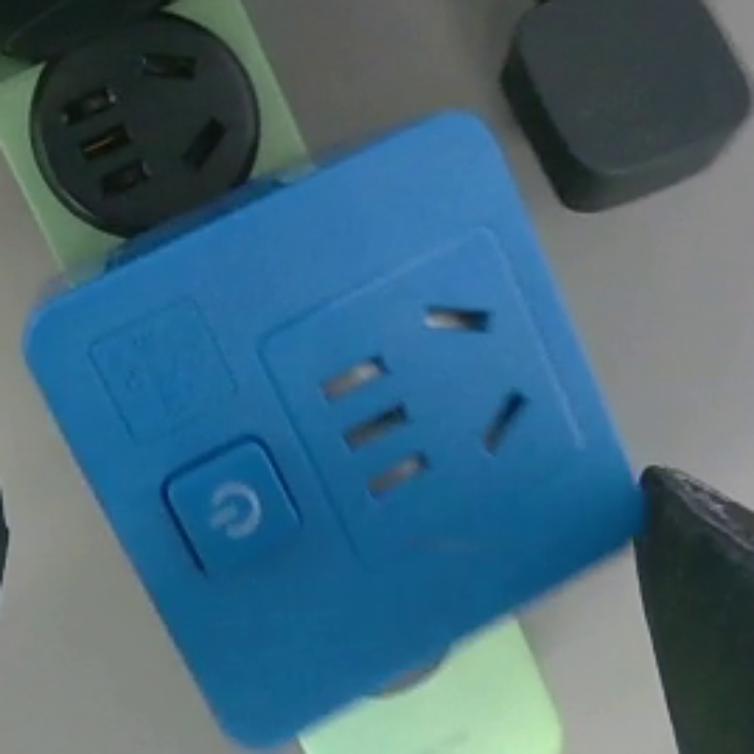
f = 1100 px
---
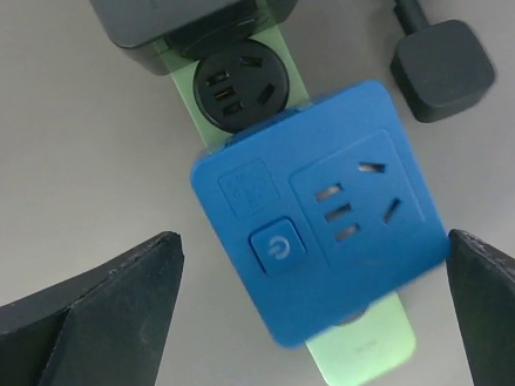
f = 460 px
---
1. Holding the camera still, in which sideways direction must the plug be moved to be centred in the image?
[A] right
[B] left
[B]
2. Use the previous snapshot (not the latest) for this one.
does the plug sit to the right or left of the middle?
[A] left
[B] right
[B]
